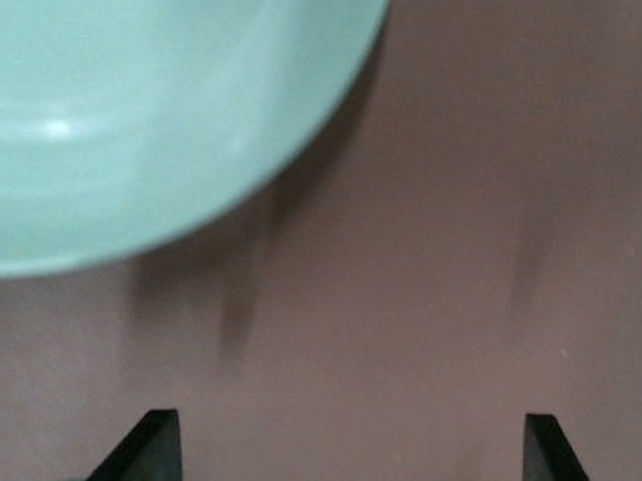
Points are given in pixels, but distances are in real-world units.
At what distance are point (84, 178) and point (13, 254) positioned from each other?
0.026 metres

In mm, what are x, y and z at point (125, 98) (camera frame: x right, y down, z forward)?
(-53, -39, 173)

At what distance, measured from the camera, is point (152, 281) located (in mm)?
190

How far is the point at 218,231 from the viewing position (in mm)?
189

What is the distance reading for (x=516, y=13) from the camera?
185mm

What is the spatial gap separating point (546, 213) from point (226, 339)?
0.369 ft

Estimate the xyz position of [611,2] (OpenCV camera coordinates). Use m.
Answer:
(0.096, -0.079, 0.188)

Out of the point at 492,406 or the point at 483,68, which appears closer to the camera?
the point at 483,68

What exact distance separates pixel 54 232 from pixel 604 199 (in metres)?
0.170

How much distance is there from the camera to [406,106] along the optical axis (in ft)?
0.615

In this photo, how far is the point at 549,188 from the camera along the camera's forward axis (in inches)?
7.81

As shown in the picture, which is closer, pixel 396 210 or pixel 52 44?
pixel 52 44

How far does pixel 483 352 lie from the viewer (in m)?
0.207

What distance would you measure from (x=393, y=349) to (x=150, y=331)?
0.249ft

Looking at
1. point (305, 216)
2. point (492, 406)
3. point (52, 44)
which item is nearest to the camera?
point (52, 44)

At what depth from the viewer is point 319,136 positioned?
7.34 inches

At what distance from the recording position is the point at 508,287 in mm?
204
